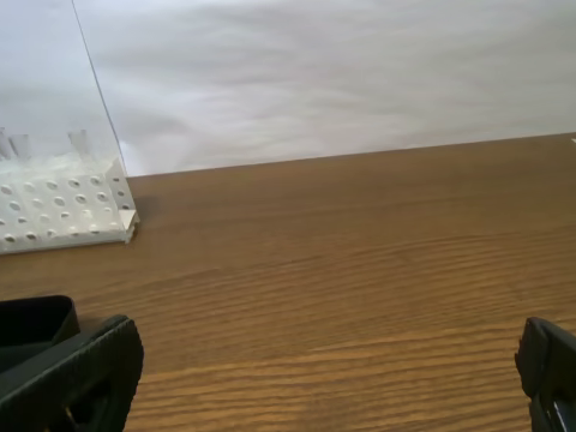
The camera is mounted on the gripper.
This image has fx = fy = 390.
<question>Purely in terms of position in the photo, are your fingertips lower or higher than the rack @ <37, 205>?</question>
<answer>lower</answer>
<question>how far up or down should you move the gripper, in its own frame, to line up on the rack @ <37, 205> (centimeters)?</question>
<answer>11.0 cm down</answer>
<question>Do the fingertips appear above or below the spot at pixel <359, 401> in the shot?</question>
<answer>above</answer>
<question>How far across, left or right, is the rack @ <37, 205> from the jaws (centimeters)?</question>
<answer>31.6 cm left</answer>
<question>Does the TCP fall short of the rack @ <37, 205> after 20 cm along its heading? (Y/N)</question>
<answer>Y</answer>
